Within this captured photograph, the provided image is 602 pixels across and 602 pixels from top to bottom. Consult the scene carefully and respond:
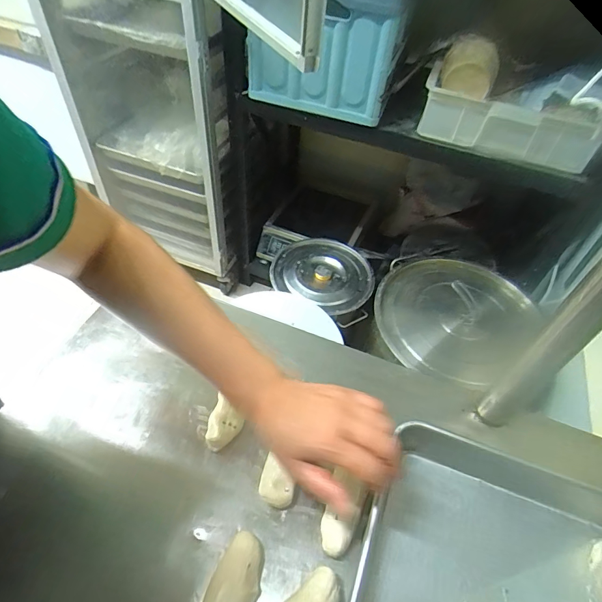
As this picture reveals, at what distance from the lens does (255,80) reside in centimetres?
106.6

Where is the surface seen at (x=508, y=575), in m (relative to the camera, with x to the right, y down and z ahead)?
(0.195, 0.257, 0.379)

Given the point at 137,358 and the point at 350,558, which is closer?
the point at 350,558

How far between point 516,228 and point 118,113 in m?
1.292

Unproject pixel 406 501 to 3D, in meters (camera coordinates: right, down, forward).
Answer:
(0.108, 0.204, 0.411)

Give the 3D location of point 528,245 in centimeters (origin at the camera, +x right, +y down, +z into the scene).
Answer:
(69.6, -17.1, 122.6)

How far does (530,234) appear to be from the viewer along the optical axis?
1261 mm

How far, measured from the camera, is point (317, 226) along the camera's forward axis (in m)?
1.776

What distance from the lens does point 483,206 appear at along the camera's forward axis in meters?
1.438

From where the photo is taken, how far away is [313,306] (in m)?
1.147

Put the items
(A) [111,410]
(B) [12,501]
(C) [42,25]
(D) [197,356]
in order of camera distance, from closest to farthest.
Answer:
(D) [197,356], (B) [12,501], (A) [111,410], (C) [42,25]

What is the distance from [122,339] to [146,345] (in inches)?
1.23

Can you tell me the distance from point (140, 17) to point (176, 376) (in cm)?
92.6

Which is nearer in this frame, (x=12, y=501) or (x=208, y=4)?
(x=12, y=501)

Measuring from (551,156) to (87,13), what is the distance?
1.170 m

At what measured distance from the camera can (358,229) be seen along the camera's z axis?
5.506 feet

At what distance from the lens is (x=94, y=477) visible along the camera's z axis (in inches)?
16.08

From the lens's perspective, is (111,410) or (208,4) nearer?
(111,410)

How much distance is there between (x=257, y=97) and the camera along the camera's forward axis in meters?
1.056

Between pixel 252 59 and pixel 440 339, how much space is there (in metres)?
0.870

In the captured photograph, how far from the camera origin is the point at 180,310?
346mm

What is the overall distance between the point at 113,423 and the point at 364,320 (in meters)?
0.854

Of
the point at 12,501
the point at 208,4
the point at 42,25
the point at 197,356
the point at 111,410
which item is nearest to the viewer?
the point at 197,356
